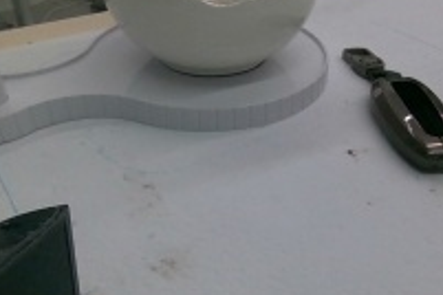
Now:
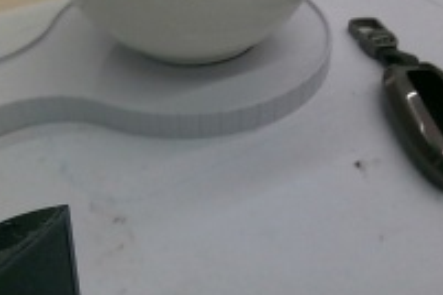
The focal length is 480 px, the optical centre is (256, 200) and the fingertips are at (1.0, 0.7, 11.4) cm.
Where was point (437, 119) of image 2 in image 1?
[417, 116]
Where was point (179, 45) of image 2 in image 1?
[202, 54]
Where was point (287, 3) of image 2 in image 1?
[289, 25]
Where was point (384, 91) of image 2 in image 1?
[372, 100]
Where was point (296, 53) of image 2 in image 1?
[298, 69]
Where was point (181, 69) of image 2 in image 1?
[202, 78]
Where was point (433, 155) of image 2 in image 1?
[412, 141]
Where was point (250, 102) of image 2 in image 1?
[259, 101]
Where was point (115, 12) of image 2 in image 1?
[152, 24]
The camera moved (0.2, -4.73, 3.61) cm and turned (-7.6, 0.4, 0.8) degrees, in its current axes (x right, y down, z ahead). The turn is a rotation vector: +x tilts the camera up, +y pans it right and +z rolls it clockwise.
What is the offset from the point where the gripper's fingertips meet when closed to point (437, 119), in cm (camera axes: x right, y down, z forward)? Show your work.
Match in image 1: (417, 116)
Lens distortion: small
With the camera's turn undone = (417, 116) rotated by (7.6, -0.4, -0.8) degrees = (417, 46)
Disparity in y = 46 − 119 = -73 px
Pixels from centre = 46 − 200 = -154 px
Depth = (focal length × move down − pixels from centre × move ahead) / disparity = (480 × (-4.73) − (-154) × 3.61) / (-73) = (-2270.4 − (-555.94)) / (-73) = -1714.46 / (-73) = 23.5 cm
Right of the camera = (x − centre x) × depth / focal length = (437 − 256) × 23.5 / 480 = 8.9 cm
Down from the camera = (y − centre y) × depth / focal length = (119 − 200) × 23.5 / 480 = -4.0 cm
Offset = (right, down, depth) − fingertips = (8.9, -4.0, 23.5) − (1.0, 0.7, 11.4) = (7.9, -4.7, 12.1) cm
Would the fingertips close on that exact spot? no
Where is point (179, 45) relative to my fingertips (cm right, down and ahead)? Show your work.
Match in image 1: (202, 54)
Lens distortion: small
With the camera's turn undone = (202, 54) rotated by (7.6, -0.4, -0.8) degrees = (193, -18)
Disparity in y = -18 − 45 = -63 px
Pixels from centre = -18 − 200 = -218 px
Depth = (focal length × move down − pixels from centre × move ahead) / disparity = (480 × (-4.73) − (-218) × 3.61) / (-63) = (-2270.4 − (-786.98)) / (-63) = -1483.42 / (-63) = 23.5 cm
Right of the camera = (x − centre x) × depth / focal length = (179 − 256) × 23.5 / 480 = -3.8 cm
Down from the camera = (y − centre y) × depth / focal length = (45 − 200) × 23.5 / 480 = -7.6 cm
Offset = (right, down, depth) − fingertips = (-3.8, -7.6, 23.5) − (1.0, 0.7, 11.4) = (-4.8, -8.3, 12.1) cm
Would the fingertips close on that exact spot? no
